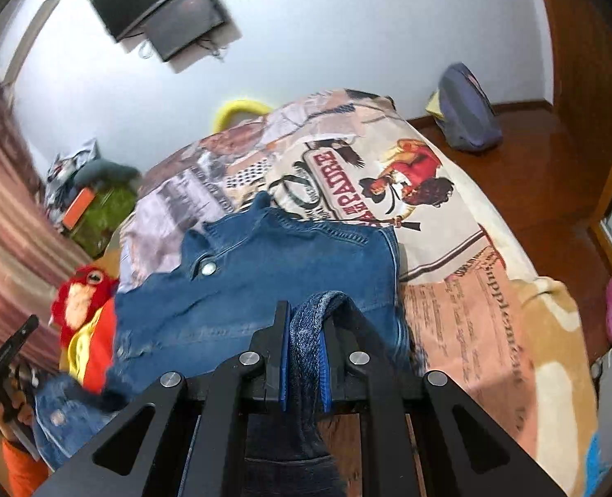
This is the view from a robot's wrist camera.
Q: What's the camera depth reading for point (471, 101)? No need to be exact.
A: 35 in
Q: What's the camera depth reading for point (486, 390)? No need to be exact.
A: 6 in
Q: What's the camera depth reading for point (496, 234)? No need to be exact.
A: 11 in
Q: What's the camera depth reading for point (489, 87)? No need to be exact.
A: 39 in
